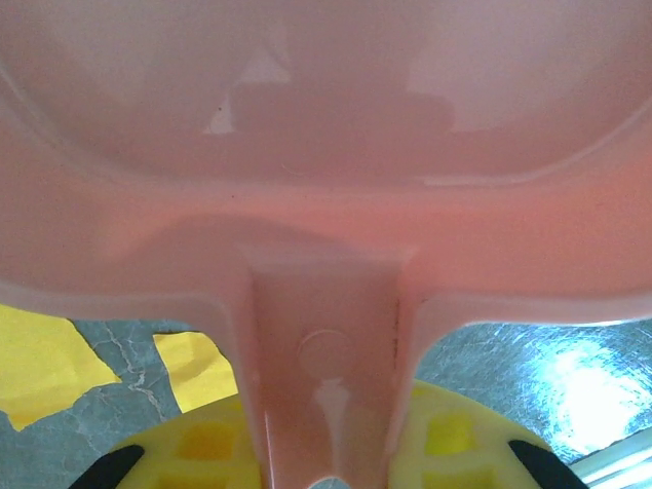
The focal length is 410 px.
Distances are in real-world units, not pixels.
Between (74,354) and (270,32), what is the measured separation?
0.132 m

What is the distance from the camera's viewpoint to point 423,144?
7.4 centimetres

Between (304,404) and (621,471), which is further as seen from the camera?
(621,471)

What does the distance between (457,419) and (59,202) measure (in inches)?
3.00

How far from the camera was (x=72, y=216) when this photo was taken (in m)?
0.064

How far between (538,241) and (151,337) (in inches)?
4.90

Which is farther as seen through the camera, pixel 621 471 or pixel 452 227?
pixel 621 471

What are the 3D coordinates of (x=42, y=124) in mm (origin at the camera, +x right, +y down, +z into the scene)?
(-52, -22, 72)

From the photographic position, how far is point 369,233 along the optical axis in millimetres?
63

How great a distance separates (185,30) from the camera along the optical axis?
6.7 cm

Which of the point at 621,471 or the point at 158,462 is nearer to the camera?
the point at 158,462

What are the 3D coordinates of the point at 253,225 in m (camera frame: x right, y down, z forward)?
(-0.012, -0.003, 0.065)

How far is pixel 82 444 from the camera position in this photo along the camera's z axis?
181 mm

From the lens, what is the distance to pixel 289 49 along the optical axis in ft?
0.224

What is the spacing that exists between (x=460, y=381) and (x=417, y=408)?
11.2cm

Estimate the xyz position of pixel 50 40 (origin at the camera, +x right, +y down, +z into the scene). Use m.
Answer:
(-0.047, -0.035, 0.068)

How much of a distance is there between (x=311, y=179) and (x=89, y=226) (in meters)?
0.038

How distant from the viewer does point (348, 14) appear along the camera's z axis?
6.6cm

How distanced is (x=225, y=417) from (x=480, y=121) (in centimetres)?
6.8

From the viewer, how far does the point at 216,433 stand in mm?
67

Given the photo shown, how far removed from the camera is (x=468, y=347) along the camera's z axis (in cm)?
15.5
